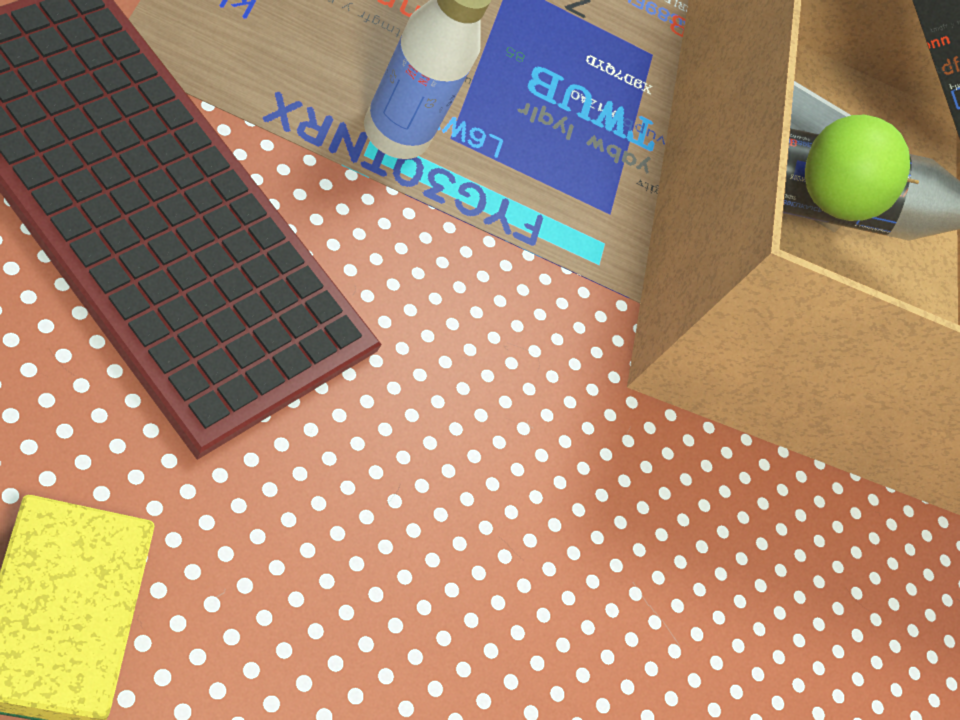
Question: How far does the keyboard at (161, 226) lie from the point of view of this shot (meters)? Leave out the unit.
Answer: 0.702

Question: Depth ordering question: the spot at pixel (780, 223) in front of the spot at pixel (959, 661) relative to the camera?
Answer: yes

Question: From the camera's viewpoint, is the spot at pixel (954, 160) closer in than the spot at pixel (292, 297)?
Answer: no

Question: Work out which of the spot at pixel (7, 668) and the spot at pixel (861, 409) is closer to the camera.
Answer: spot at pixel (7, 668)

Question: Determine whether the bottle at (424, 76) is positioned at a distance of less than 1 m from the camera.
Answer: yes

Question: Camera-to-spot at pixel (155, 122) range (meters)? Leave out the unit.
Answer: 0.732

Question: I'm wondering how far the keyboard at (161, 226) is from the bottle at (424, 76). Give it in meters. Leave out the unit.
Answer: 0.180

